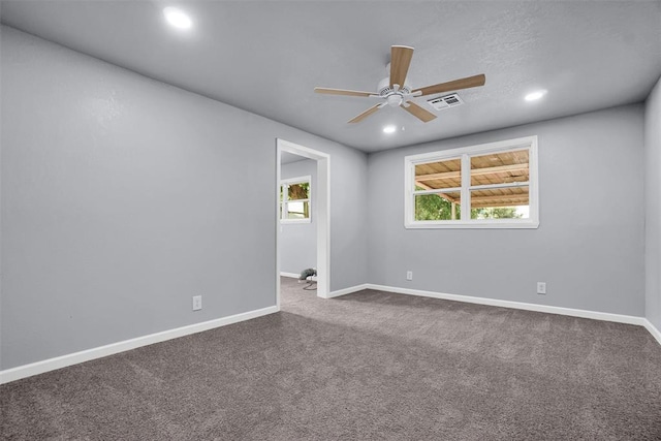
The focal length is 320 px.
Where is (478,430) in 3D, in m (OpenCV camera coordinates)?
(0.77, 1.08, 1.66)

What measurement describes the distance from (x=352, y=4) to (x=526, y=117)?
2997 millimetres

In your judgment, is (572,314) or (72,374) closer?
(72,374)

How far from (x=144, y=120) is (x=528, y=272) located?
4.69 m

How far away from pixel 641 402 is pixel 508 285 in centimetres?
242

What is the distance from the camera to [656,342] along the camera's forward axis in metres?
2.95

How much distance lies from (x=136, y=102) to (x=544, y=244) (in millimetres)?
4767

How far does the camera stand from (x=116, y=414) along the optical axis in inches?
70.9

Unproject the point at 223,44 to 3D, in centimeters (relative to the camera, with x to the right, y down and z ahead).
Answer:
(-81, -132, 242)

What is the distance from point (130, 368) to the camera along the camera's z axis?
240 centimetres

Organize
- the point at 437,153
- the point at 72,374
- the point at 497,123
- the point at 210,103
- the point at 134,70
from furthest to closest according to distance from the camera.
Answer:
the point at 437,153 → the point at 497,123 → the point at 210,103 → the point at 134,70 → the point at 72,374

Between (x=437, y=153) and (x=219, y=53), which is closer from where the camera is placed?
(x=219, y=53)

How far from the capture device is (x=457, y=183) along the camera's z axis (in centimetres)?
491

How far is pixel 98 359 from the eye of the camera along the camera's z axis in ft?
8.34

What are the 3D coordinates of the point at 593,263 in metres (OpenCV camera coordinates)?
(3.06, 0.51, 3.74)

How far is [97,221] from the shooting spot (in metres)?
2.61

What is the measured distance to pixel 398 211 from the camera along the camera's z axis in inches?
211

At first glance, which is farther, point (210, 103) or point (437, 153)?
point (437, 153)

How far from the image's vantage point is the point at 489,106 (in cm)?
362

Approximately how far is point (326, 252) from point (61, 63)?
3578 millimetres

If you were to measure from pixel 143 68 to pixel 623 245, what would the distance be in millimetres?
5213

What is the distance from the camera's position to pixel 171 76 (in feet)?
9.64

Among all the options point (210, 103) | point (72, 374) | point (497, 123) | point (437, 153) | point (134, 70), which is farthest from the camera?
point (437, 153)
